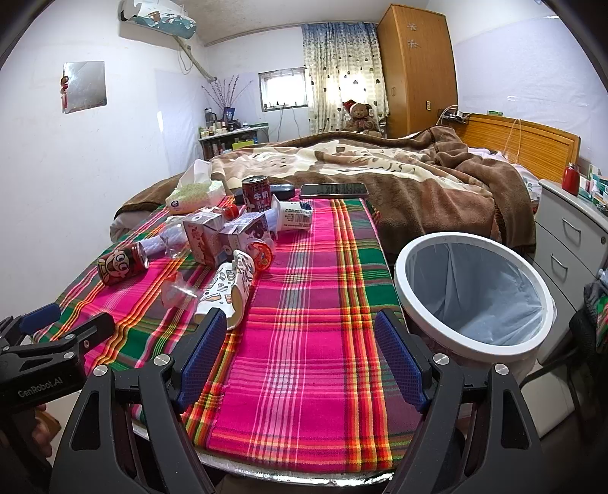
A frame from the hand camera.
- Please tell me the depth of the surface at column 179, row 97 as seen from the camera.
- 5.7 feet
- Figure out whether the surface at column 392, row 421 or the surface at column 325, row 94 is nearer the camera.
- the surface at column 392, row 421
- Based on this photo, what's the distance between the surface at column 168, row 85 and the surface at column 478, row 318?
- 8.5 feet
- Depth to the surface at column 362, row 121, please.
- 7.4 feet
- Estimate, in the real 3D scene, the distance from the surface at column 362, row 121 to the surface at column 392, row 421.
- 8.9 feet
